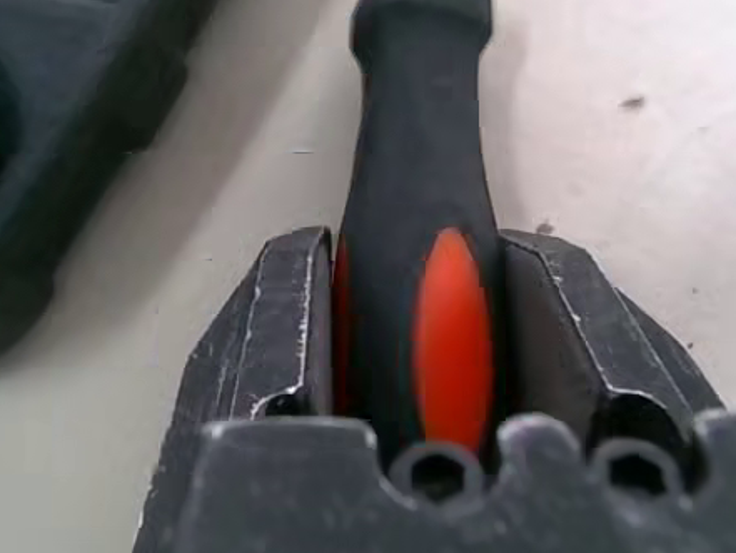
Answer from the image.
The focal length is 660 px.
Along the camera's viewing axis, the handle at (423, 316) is 7.9 cm out.
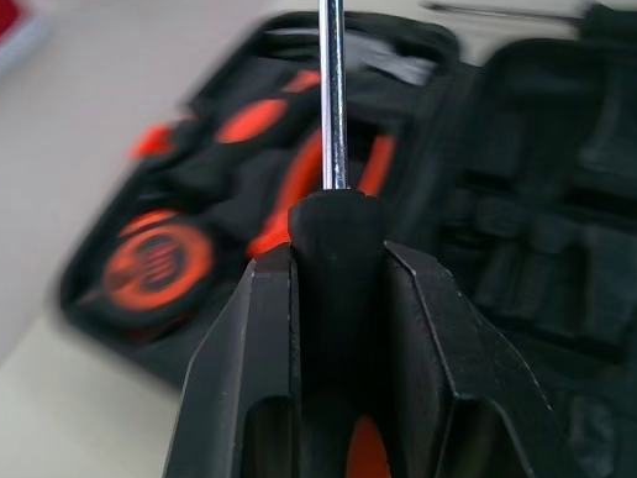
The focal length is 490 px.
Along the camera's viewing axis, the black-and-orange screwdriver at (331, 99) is 10.5 cm out.
